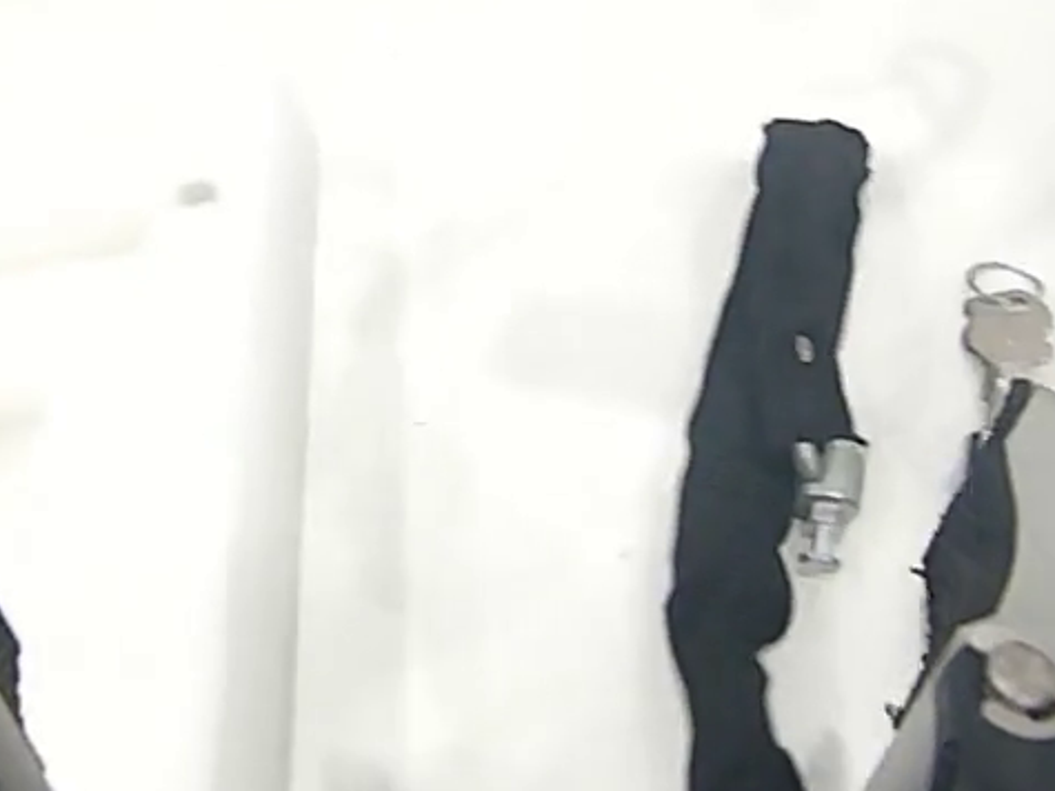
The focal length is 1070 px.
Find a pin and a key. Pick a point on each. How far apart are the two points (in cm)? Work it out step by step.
Pin: at (838, 485), depth ≈ 27.8 cm
Key: at (1000, 332), depth ≈ 30.2 cm
Difference in the image plane ≈ 6.9 cm
Depth difference = 30.2 − 27.8 = 2.4 cm
Total distance = √(difference in the image plane² + depth difference²) = √(6.9² + 2.4²) = 7.3 cm
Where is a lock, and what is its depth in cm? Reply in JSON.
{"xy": [747, 476], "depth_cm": 27.8}
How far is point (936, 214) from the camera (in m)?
0.33
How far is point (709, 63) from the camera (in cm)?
38.8
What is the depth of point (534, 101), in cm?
39.9
